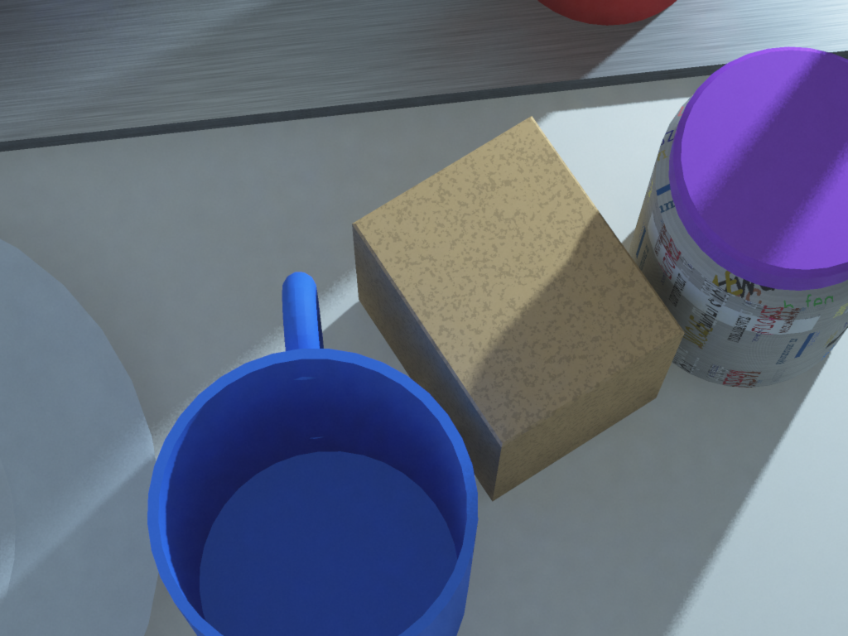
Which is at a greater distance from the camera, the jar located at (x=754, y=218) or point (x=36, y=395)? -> point (x=36, y=395)
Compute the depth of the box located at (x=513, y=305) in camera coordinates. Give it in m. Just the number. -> 0.62
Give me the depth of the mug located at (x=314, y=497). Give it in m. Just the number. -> 0.67
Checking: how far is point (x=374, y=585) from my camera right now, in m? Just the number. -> 0.67
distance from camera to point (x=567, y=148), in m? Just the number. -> 0.71
